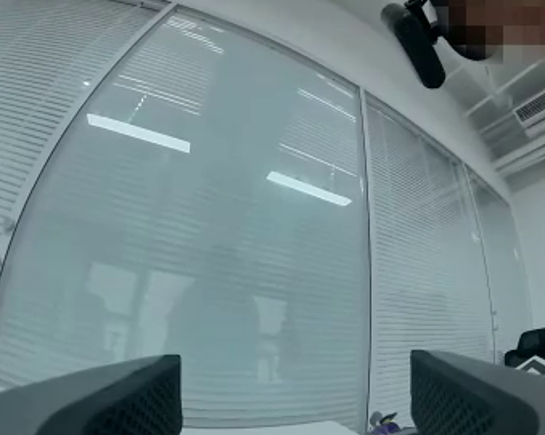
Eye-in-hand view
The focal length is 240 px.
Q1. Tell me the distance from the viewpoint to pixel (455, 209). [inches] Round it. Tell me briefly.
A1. The z-distance from the camera to pixel (455, 209) is 50 in.

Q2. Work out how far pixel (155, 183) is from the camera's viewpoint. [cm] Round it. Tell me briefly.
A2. Looking through the camera, pixel (155, 183) is about 66 cm away.

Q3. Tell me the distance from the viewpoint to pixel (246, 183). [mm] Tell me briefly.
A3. Along the camera's viewing axis, pixel (246, 183) is 762 mm out.

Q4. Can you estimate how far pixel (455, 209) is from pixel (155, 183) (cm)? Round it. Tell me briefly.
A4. Between pixel (155, 183) and pixel (455, 209), the distance is 158 cm.

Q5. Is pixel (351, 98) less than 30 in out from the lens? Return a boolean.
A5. False

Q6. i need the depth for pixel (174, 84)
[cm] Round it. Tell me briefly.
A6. Measured from the camera, pixel (174, 84) is 80 cm away.

